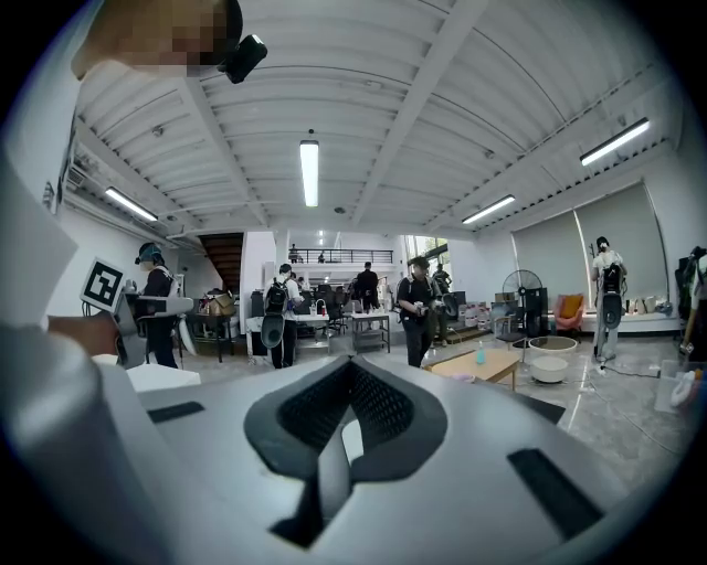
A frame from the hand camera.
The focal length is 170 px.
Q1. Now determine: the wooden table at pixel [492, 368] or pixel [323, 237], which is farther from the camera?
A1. Pixel [323, 237].

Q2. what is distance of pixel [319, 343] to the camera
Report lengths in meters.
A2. 3.15 metres.

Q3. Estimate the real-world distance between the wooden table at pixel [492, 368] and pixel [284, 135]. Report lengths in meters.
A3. 3.09 metres.

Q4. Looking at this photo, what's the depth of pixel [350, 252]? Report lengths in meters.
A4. 5.47 metres.

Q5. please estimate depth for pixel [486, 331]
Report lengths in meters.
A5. 3.34 metres.

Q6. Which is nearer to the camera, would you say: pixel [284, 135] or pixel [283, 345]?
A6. Pixel [284, 135].

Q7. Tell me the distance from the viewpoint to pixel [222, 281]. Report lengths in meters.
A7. 4.48 metres.

